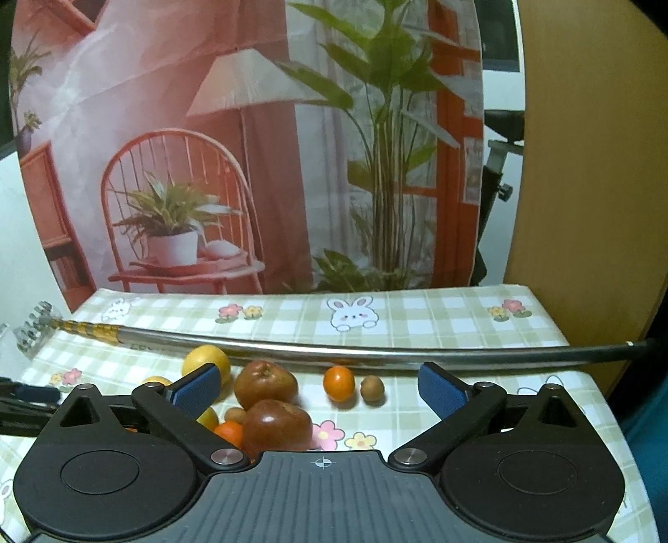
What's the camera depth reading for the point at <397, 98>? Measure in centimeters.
51.1
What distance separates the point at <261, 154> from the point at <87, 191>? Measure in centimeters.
48.2
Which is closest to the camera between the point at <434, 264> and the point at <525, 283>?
point at <525, 283>
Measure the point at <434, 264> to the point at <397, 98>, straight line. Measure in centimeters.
37.9
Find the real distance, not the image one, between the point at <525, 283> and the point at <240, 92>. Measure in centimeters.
66.3
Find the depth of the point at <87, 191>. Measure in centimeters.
60.9
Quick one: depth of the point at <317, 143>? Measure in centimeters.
57.2
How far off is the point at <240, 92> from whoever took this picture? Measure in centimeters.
51.2
